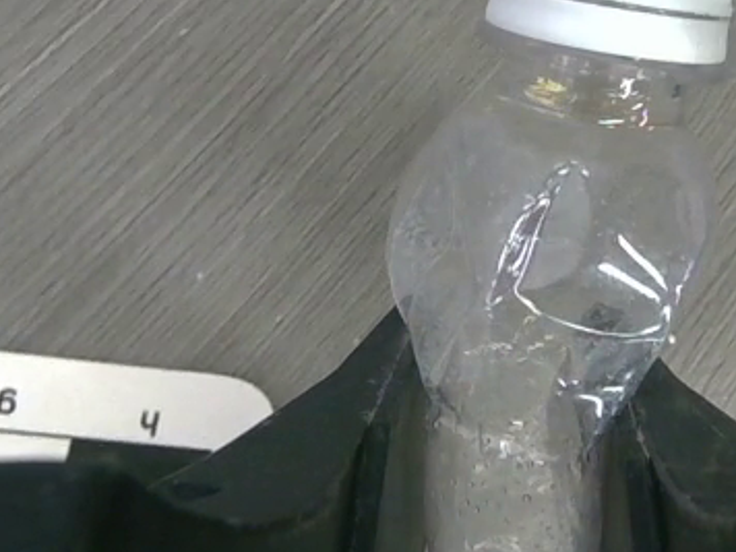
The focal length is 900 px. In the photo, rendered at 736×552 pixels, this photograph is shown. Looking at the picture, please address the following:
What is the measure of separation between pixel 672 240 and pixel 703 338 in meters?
0.193

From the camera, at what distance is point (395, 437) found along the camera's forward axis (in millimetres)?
97

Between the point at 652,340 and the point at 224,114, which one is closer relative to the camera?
the point at 652,340

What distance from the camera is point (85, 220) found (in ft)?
0.901

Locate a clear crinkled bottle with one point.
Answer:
(557,257)

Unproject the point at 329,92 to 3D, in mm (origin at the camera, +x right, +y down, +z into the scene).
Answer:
(-11, -59, 287)

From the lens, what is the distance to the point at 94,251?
10.74 inches

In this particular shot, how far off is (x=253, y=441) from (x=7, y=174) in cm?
20.9

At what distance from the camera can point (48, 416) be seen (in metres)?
0.262

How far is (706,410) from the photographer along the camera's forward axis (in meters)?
0.094

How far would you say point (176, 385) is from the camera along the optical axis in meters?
0.265

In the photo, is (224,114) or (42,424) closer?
(42,424)

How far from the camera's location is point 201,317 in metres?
0.271

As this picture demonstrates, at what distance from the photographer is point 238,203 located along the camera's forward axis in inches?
10.95

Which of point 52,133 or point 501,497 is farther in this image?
point 52,133

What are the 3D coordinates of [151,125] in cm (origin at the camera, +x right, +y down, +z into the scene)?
(-6.3, -4.6, 28.1)
